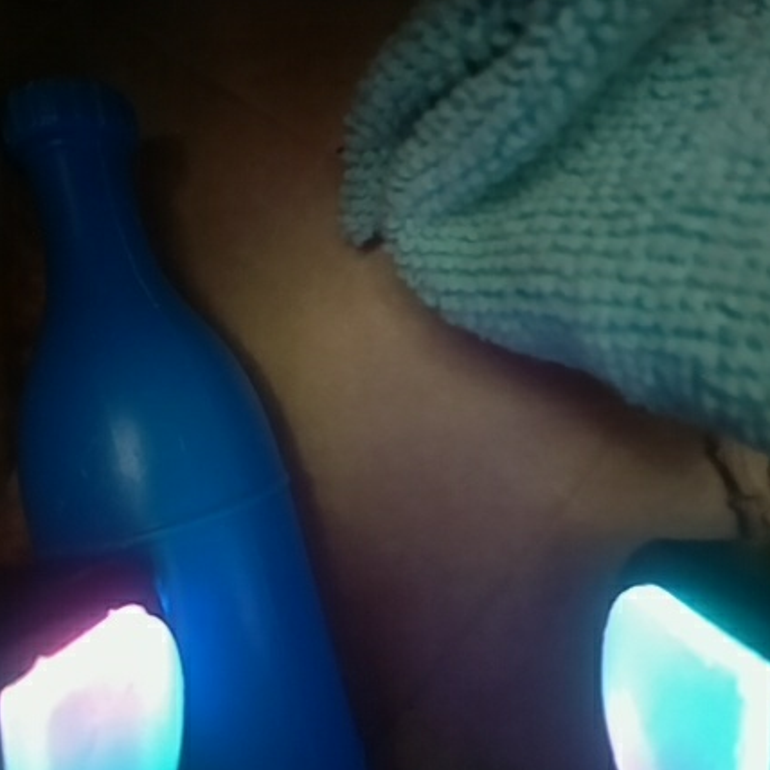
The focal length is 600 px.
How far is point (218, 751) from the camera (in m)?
0.077
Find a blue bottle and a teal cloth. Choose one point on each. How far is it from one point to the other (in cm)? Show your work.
Blue bottle: pixel (157, 474), depth ≈ 7.7 cm
Teal cloth: pixel (664, 188), depth ≈ 5.9 cm
Gap across the image ≈ 6.5 cm
Depth gap = 7.7 - 5.9 = 1.8 cm
Distance = sqrt(gap across the image^2 + depth gap^2) = sqrt(6.5^2 + 1.8^2) = 6.7 cm
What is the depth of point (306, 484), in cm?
10.3
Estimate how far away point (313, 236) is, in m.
0.102
